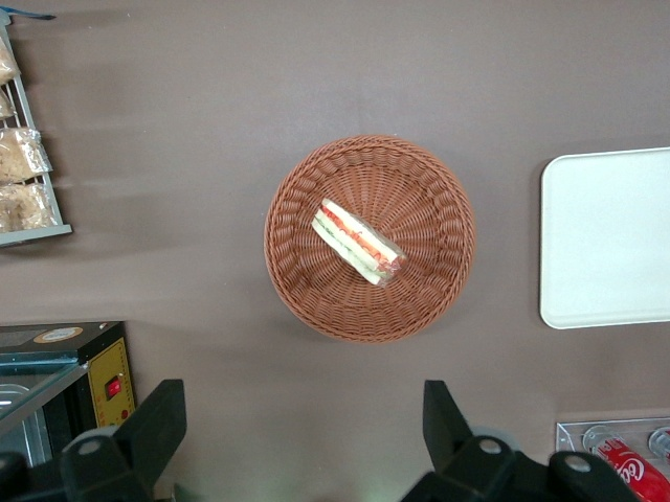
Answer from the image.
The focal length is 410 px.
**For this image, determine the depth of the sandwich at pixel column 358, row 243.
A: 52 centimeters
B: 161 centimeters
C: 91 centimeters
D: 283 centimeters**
A

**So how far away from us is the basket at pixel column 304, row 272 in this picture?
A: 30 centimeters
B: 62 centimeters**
B

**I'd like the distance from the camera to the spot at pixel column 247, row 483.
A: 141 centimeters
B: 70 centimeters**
B

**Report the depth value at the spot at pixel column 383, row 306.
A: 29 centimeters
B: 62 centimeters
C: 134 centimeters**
B

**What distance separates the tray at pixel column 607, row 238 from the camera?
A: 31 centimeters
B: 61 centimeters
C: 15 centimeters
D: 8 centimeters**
B

